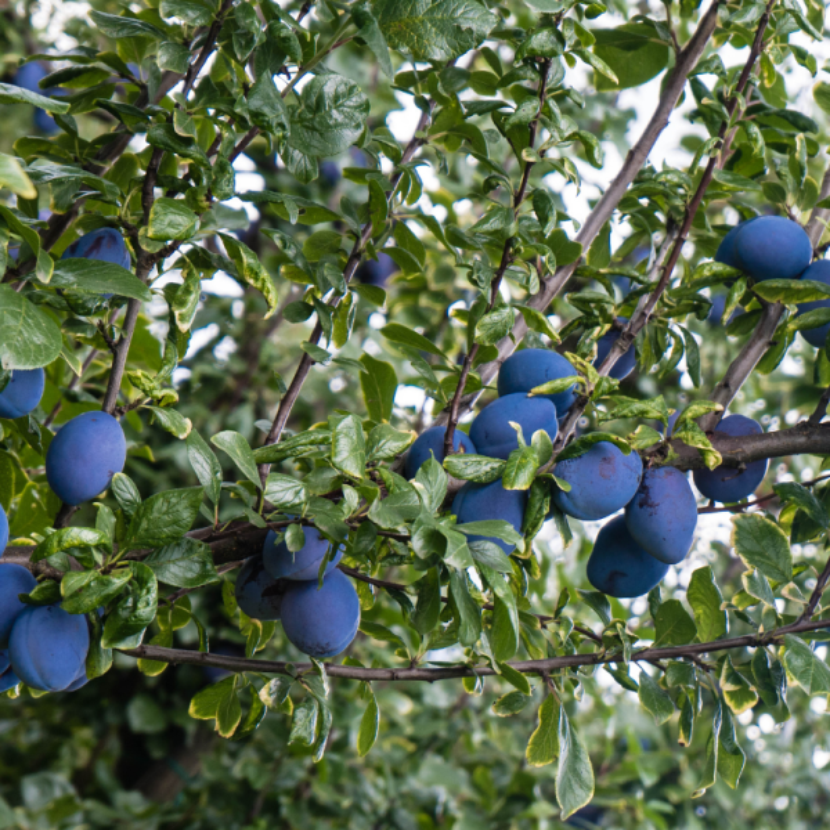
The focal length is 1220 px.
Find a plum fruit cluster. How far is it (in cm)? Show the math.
Location: (302, 594)
Endpoints: (262, 555), (350, 642)
Apparent size = √((350 - 262)² + (642 - 555)²) = 124 px
Physical size ≈ 5.5 cm
Distance from the camera = focal length × physical size / apparent size = 1220 × 5.5 / 124 = 54.1 cm
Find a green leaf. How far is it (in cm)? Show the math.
Location: (573, 769)
Endpoints: (563, 710), (574, 812)
Apparent size = √((574 - 563)² + (812 - 710)²) = 103 px
Physical size ≈ 4.6 cm
Distance from the camera = focal length × physical size / apparent size = 1220 × 4.6 / 103 = 54.5 cm
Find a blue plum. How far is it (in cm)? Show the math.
Location: (85, 457)
Endpoints: (60, 497), (111, 415)
Apparent size = √((111 - 60)² + (497 - 415)²) = 97 px
Physical size ≈ 4.1 cm
Distance from the camera = focal length × physical size / apparent size = 1220 × 4.1 / 97 = 51.6 cm
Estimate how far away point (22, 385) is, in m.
0.529
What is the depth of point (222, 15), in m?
0.527
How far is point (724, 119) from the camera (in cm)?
58.3
